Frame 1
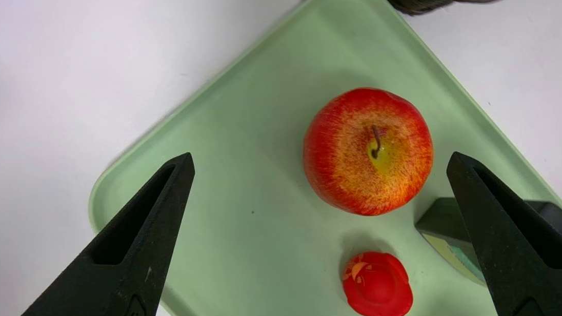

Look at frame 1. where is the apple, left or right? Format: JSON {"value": "right"}
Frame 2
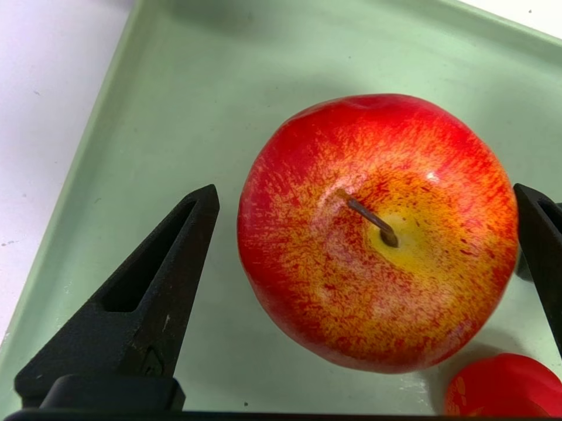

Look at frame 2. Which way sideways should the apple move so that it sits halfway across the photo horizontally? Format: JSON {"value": "left"}
